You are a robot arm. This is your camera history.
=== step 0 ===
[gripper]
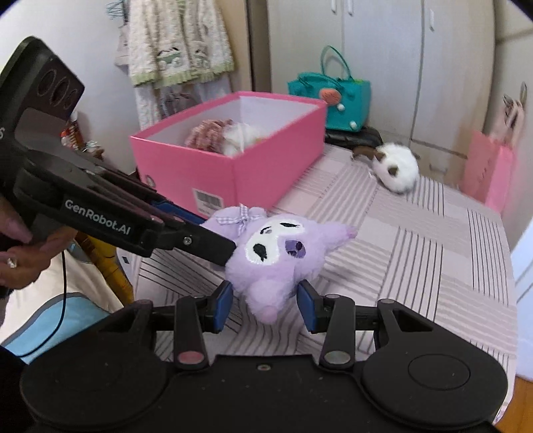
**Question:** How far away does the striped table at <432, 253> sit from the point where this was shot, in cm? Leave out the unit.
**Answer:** 27.6

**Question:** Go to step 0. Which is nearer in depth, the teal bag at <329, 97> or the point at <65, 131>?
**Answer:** teal bag at <329, 97>

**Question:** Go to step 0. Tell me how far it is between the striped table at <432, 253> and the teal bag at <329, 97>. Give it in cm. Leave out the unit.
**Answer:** 76.4

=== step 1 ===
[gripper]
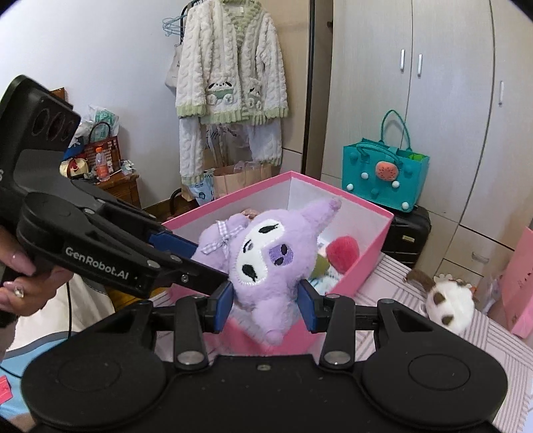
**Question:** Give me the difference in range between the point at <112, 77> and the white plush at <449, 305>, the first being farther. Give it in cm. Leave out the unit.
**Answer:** 78.6

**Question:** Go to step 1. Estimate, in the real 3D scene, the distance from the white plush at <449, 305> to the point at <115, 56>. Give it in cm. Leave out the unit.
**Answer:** 172.4

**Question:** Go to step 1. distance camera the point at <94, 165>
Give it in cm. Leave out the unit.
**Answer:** 105.0

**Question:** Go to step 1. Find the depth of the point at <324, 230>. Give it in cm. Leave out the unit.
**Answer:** 44.3

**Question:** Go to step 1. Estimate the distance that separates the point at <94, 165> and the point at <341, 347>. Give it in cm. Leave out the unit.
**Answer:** 139.1

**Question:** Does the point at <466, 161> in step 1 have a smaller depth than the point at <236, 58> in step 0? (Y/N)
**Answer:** Y.

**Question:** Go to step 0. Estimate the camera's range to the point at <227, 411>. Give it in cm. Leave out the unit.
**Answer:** 3.9

